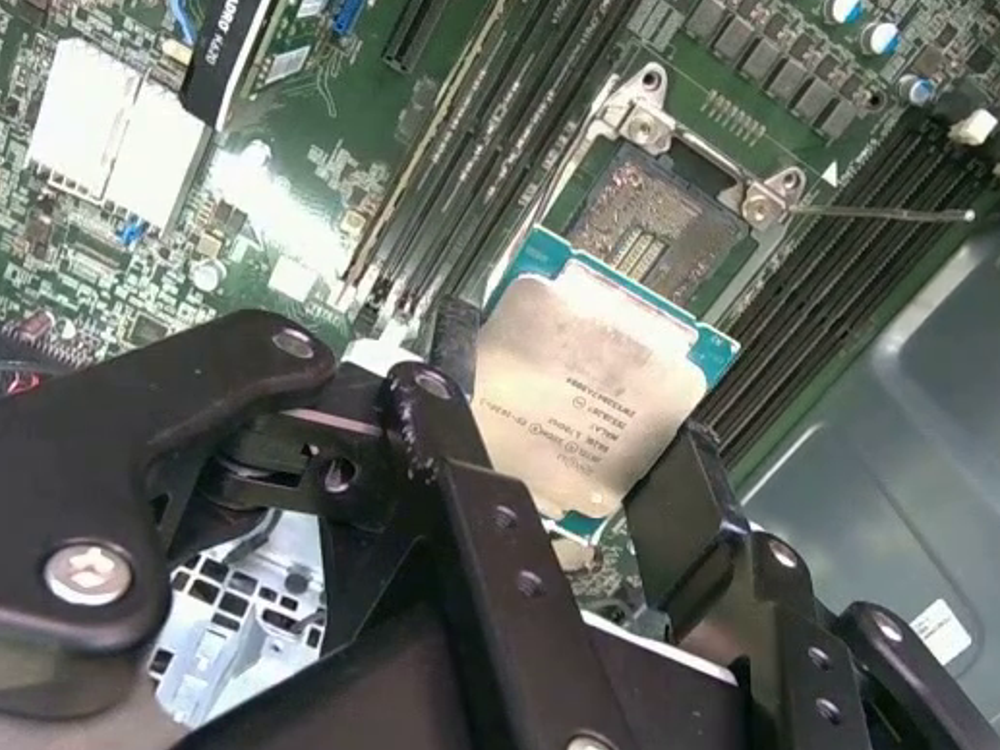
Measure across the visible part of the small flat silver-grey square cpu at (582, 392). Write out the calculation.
Actual size ≈ 4.3 cm
Opposite edges: (479, 328), (668, 445)
Apparent size = √((668 - 479)² + (445 - 328)²) = 222 px
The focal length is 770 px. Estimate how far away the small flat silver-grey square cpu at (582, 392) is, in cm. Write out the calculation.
Depth = focal length × actual size / apparent size = 770 × 4.3 / 222 = 14.9 cm
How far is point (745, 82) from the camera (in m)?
0.233
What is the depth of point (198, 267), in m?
0.262
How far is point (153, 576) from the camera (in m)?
0.063
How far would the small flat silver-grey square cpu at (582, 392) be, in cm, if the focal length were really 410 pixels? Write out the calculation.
Depth = focal length × actual size / apparent size = 410 × 4.3 / 222 = 7.9 cm
